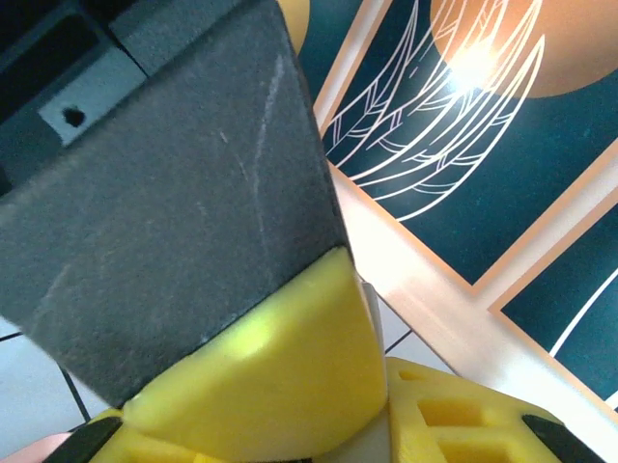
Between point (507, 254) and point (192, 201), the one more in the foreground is point (192, 201).
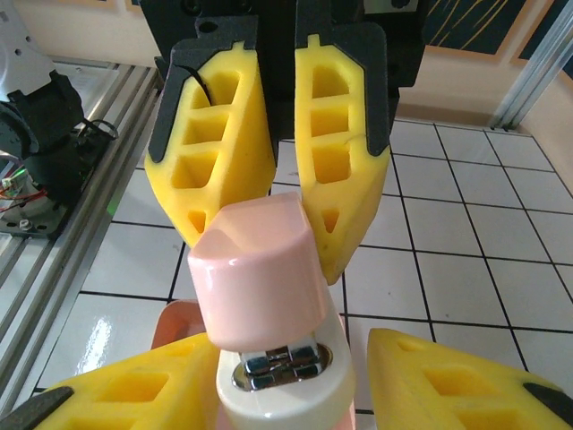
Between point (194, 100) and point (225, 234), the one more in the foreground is point (225, 234).
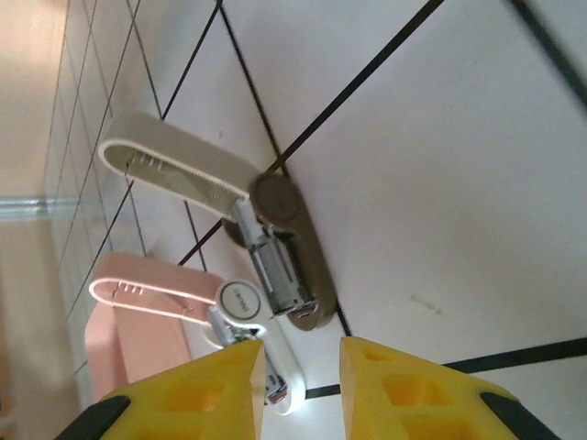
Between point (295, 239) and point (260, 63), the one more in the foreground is point (295, 239).
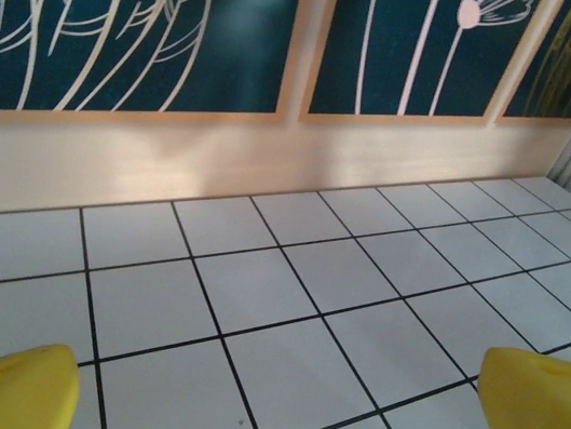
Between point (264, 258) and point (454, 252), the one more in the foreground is point (264, 258).
